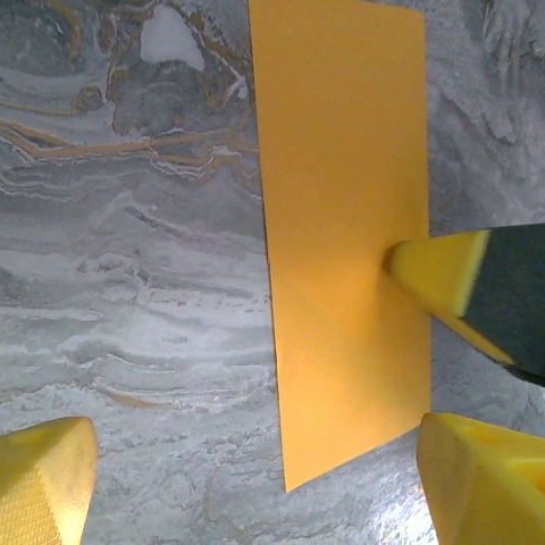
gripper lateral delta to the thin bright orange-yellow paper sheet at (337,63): right 33 mm
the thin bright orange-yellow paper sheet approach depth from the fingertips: 128 mm
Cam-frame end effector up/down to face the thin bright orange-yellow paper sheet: up
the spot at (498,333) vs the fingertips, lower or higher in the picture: higher
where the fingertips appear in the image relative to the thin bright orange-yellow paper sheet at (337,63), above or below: below
